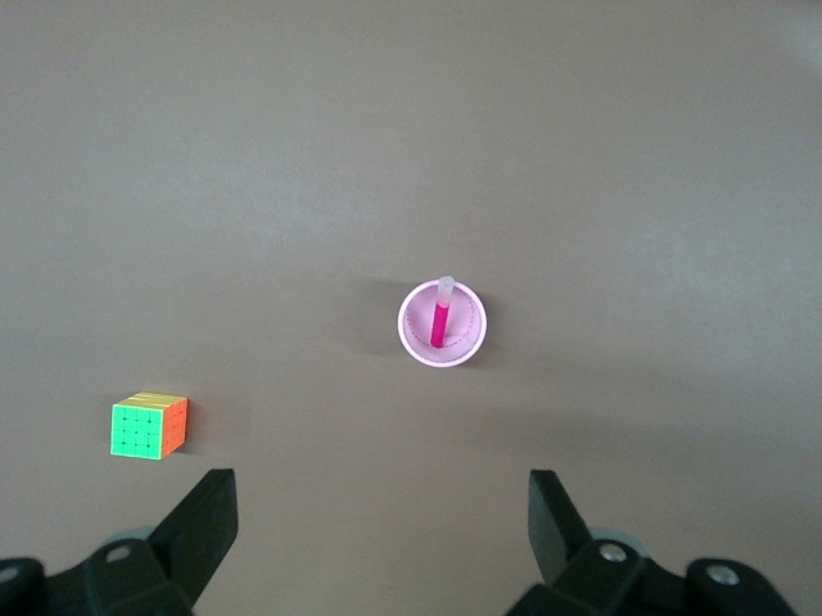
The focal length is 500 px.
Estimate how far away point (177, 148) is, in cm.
59.5
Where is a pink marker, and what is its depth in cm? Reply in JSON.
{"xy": [446, 282], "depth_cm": 49.8}
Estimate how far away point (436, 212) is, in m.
0.594
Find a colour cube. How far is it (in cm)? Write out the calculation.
Location: (149, 420)
Opposite edges: (145, 457), (151, 393)
Apparent size = √((151 - 145)² + (457 - 393)²) = 64 px
Physical size ≈ 7.7 cm
Depth = focal length · physical size / apparent size = 500 · 7.7 / 64 = 60.2 cm
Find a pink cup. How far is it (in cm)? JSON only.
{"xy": [466, 326], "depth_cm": 59.8}
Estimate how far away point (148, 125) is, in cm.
59.3
